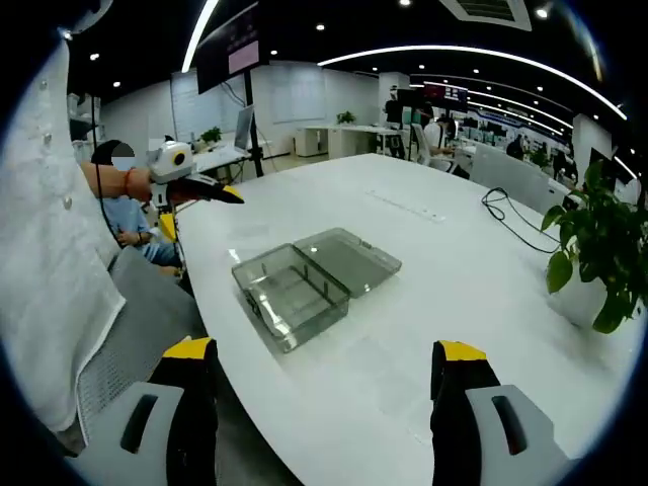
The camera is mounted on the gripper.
> Let me know the depth of point [344, 84].
about 4.85 metres
> Let me know the depth of point [416, 233].
about 0.47 metres
> Let me know the depth of point [230, 371].
about 0.22 metres
